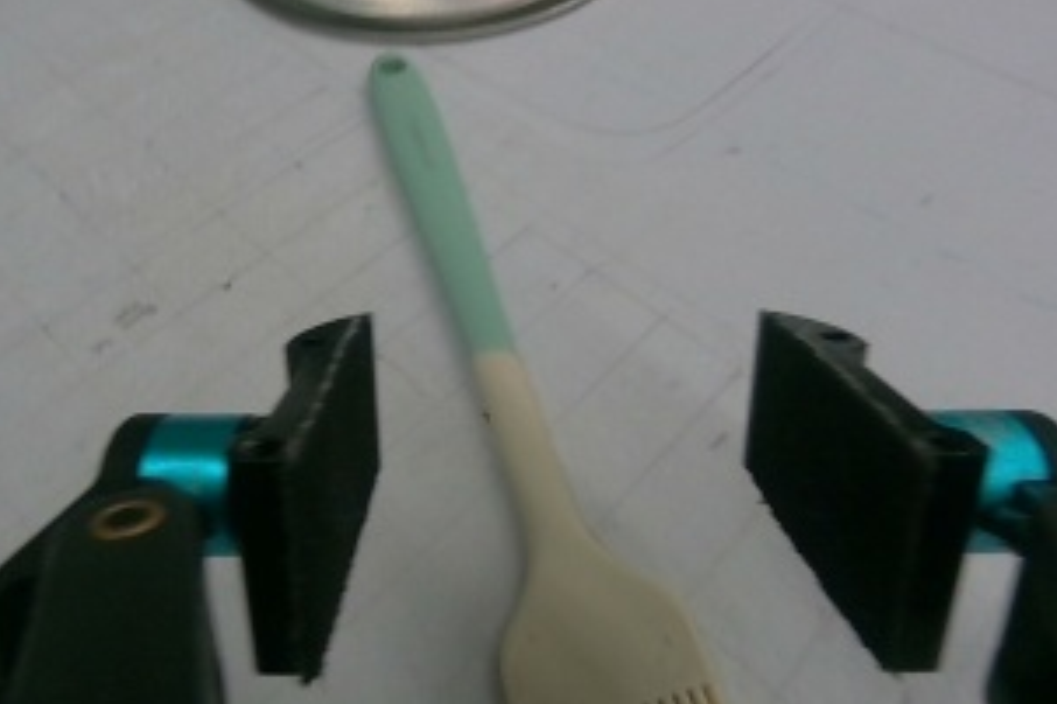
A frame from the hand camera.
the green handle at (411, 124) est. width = 1.4 cm
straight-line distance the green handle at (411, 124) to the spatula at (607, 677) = 14.0 cm
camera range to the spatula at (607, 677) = 12.1 cm
